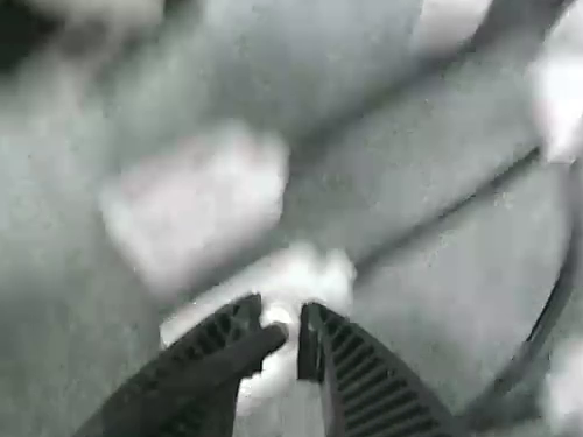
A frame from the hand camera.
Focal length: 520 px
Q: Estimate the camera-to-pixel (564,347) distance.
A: ~16.1 centimetres
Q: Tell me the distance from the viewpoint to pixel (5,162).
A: ~18.5 centimetres
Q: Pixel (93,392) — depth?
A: ~16.5 centimetres
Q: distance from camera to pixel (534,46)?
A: ~18.8 centimetres
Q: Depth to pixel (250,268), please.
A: ~17.2 centimetres
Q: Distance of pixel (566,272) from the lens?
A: ~16.7 centimetres
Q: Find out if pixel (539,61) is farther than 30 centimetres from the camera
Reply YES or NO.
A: NO
